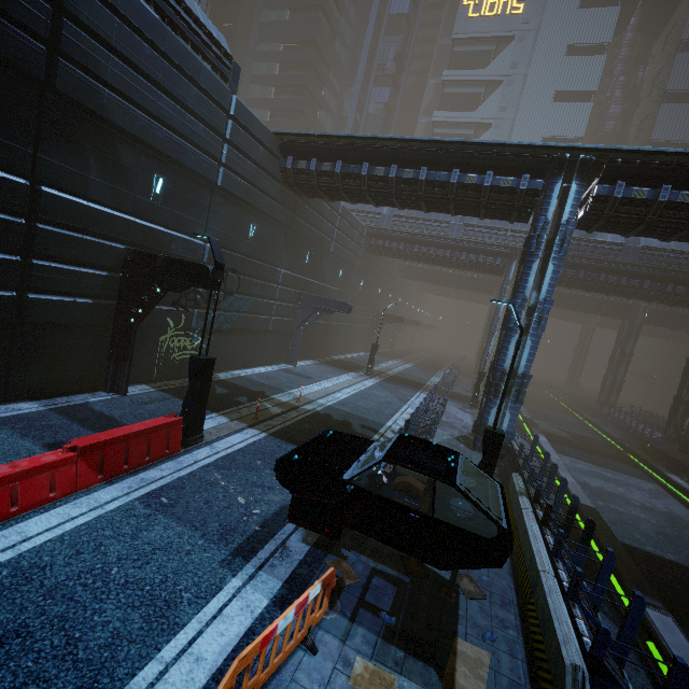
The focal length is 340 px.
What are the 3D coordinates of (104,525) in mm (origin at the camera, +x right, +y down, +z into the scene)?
(-4199, 3180, 6039)

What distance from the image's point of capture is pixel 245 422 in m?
11.9

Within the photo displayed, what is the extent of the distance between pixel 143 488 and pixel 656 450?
31.0 metres

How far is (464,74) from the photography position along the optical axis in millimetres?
51469

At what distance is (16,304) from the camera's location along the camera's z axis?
9070 mm

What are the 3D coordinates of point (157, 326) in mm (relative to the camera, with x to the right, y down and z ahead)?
(-7176, -682, 13234)

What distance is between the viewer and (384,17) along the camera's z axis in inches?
1978

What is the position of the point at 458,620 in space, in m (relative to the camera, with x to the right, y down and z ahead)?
(1.90, 4.62, 5.76)

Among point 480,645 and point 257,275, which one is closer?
point 480,645

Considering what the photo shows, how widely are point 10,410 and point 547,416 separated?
36.7 m

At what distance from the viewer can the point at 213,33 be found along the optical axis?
42.3 ft

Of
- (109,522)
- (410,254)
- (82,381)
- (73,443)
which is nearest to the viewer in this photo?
(109,522)

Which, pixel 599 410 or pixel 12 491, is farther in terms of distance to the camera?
pixel 599 410

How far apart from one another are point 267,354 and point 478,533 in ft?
58.0

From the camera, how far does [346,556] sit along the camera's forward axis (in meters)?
6.66

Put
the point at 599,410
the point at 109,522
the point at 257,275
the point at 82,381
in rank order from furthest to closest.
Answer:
the point at 599,410 → the point at 257,275 → the point at 82,381 → the point at 109,522

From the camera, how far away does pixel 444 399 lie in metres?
17.6

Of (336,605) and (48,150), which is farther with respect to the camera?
(48,150)

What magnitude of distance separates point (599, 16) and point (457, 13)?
66.6 feet

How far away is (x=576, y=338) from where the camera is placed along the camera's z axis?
76188mm

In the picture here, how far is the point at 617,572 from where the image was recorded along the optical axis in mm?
8867

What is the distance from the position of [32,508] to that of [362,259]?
2903 centimetres

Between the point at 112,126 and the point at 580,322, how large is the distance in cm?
5939
